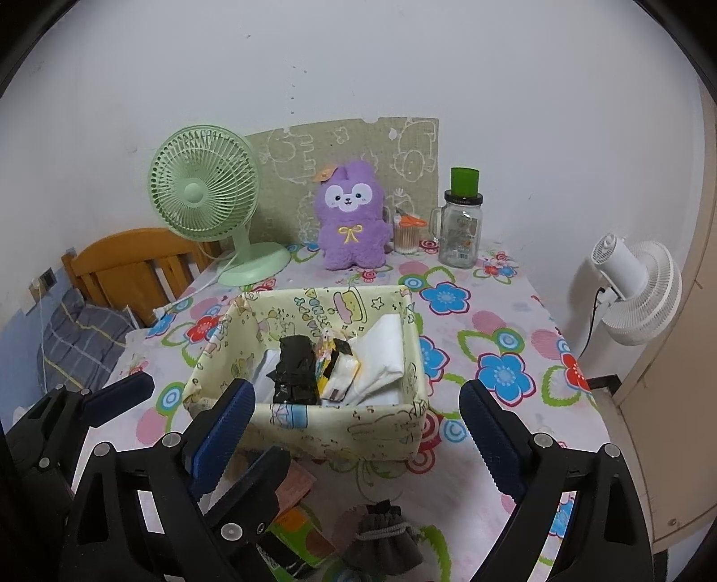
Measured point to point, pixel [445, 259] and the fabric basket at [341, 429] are 41 cm apart.
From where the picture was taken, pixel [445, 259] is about 50 cm away.
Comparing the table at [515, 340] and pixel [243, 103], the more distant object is pixel [243, 103].
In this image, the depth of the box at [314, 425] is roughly 18 cm.
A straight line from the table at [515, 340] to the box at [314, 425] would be 30 cm long.
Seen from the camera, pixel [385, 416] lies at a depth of 17 cm.
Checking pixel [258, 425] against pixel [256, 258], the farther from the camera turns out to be pixel [256, 258].
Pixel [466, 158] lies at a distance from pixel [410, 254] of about 25 cm.
